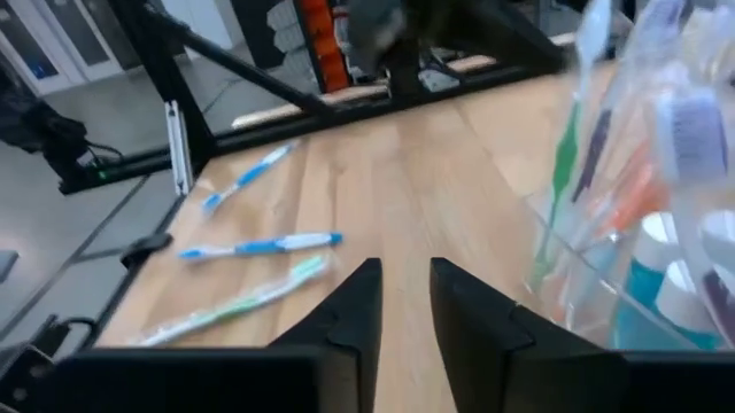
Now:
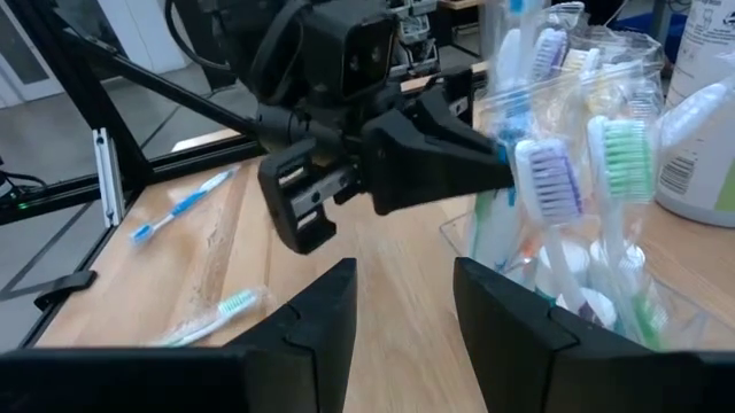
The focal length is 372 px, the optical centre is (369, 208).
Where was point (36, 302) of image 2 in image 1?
[121, 260]
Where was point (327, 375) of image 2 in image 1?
on the gripper
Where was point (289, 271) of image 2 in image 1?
[356, 238]
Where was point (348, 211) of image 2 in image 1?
[411, 185]
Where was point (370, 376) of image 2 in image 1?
hidden
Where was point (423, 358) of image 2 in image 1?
hidden
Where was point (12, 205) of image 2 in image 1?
[92, 173]
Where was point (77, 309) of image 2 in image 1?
[158, 268]
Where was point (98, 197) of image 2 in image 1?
[166, 168]
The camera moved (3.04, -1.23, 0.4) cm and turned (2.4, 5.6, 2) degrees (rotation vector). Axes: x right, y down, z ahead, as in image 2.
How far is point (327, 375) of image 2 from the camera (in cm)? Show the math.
Same point in image 1: it moves with the camera, so can't triangulate
Estimated depth ≈ 6.7 cm
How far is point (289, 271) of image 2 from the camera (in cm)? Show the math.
Same point in image 1: (356, 238)
Lens distortion: small
Without the rotation = (356, 238) rotated by (-2.4, -5.6, -2) degrees = (321, 255)
Parallax in x = 321 - 289 = 32 px
Pixels from centre = 321 - 369 = -48 px
Depth = (focal length * move right - pixels from centre * move ahead) / parallax = (372 * 3.04 - (-48) * 0.4) / 32 = (1130.88 - (-19.2)) / 32 = 1150.08 / 32 = 35.9 cm
